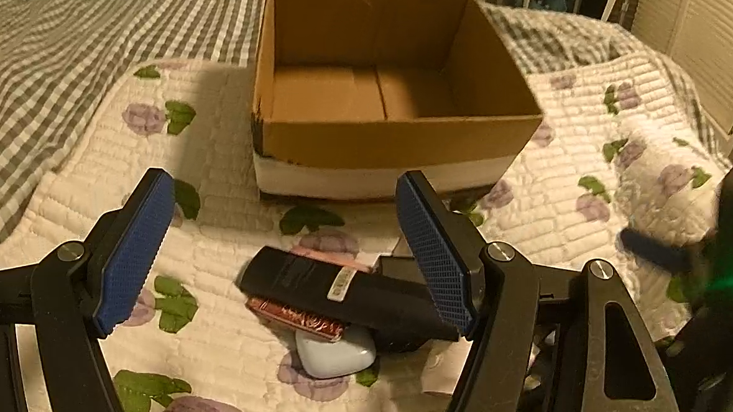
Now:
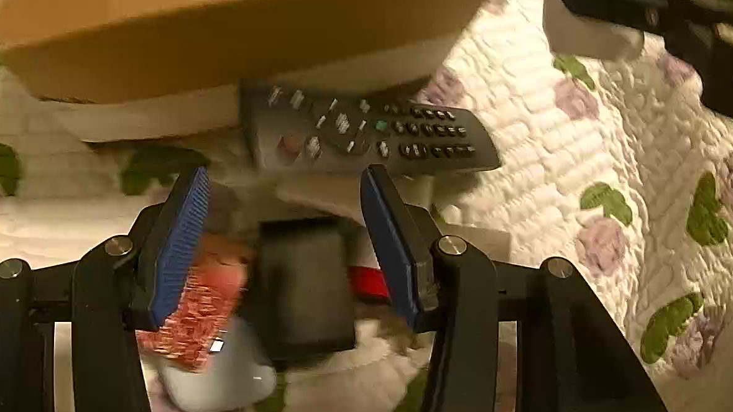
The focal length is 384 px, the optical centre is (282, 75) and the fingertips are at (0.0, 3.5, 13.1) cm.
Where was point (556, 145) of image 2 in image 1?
[573, 237]
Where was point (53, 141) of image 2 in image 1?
[228, 189]
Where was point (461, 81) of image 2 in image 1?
[512, 190]
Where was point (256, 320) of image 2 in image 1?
[369, 317]
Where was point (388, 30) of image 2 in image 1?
[467, 151]
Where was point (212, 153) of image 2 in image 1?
[345, 217]
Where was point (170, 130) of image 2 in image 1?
[333, 194]
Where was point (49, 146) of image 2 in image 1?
[224, 191]
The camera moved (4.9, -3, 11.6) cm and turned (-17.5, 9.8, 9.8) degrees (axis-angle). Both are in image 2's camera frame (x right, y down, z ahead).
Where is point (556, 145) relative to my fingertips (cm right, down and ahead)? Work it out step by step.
Match in image 1: (573, 237)
Lens distortion: too large to triangulate
Depth by eye ≈ 20.0 cm
Right of the camera ≈ 17.8 cm
Down from the camera ≈ 4.5 cm
Offset = (right, down, depth) − fingertips = (17.8, 4.5, 20.0) − (0.0, 3.5, 13.1) = (17.8, 1.0, 6.9) cm
Between the fingers? no
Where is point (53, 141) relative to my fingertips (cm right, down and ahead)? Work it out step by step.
Match in image 1: (228, 189)
Lens distortion: too large to triangulate
Depth by eye ≈ 20.2 cm
Right of the camera ≈ -14.0 cm
Down from the camera ≈ 4.0 cm
Offset = (right, down, depth) − fingertips = (-14.0, 4.0, 20.2) − (0.0, 3.5, 13.1) = (-14.0, 0.5, 7.1) cm
Between the fingers? no
